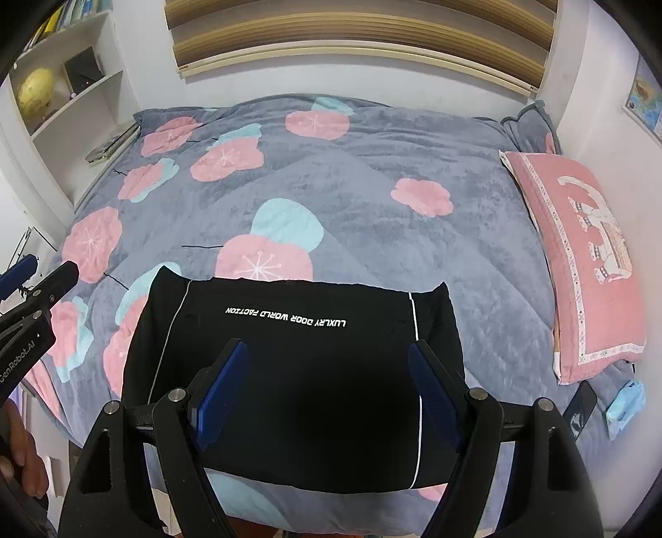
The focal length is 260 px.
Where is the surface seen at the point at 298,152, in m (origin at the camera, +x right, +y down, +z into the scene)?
(-0.089, -0.341, 0.651)

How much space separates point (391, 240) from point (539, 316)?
371 millimetres

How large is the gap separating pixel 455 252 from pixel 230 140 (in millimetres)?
732

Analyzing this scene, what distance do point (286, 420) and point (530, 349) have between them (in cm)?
45.2

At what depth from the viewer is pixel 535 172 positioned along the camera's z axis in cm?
50.7

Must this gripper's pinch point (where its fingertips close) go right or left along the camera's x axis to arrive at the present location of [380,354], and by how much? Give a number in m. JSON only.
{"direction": "right", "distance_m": 0.063}

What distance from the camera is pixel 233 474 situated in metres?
0.253

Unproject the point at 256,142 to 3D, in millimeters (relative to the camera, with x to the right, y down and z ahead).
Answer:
(-225, -406, 679)

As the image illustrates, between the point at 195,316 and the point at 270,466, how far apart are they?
0.246m

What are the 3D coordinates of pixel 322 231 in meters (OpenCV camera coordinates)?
(-0.015, -0.087, 0.516)

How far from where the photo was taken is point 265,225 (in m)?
0.525

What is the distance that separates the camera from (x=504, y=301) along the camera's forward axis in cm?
41.2

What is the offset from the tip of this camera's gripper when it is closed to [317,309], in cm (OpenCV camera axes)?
(-1.7, 1.1, 21.0)

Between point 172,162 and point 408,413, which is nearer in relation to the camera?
point 408,413

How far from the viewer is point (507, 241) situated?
487 mm

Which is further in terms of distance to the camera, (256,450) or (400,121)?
(400,121)

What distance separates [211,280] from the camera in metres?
0.391

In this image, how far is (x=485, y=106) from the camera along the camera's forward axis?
673 mm

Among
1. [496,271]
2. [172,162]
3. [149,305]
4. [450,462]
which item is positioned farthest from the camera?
[172,162]

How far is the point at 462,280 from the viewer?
1.454 feet

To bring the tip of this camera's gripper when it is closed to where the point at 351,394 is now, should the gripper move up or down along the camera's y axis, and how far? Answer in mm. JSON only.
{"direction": "down", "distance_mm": 109}

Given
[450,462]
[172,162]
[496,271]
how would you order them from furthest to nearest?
[172,162] → [496,271] → [450,462]

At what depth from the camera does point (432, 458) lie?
232mm

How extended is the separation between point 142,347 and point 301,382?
26.9 centimetres

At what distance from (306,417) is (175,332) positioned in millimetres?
238

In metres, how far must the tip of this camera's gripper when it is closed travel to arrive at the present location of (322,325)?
0.199
